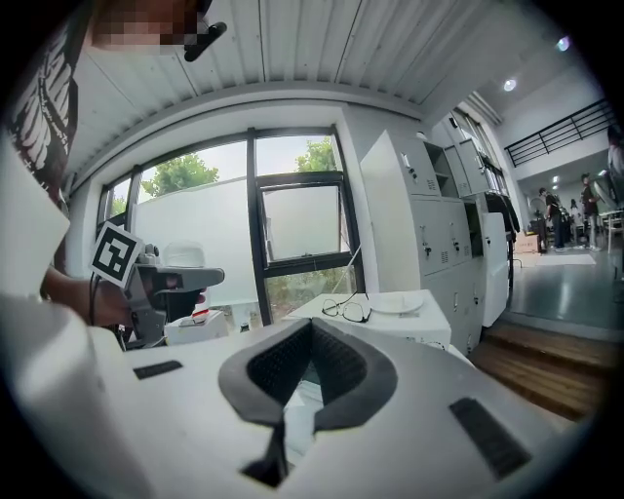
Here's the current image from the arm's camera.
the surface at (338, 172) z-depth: 5 feet
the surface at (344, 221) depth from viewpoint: 5 feet
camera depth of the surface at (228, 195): 4 feet
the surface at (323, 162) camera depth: 5 feet
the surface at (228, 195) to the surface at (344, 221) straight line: 4 feet
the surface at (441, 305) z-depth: 2 feet
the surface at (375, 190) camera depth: 3 feet
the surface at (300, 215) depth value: 5 feet
